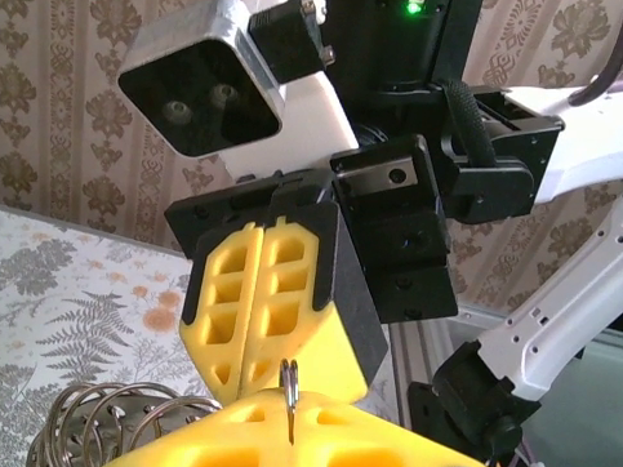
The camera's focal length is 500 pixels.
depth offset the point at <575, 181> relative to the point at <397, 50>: 9.9 cm.
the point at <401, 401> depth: 61.9 cm.
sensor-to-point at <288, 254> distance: 15.7 cm.
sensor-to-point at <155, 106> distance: 15.3 cm.
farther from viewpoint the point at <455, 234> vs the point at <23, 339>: The point at <455, 234>.
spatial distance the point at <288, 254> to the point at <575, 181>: 23.7 cm.
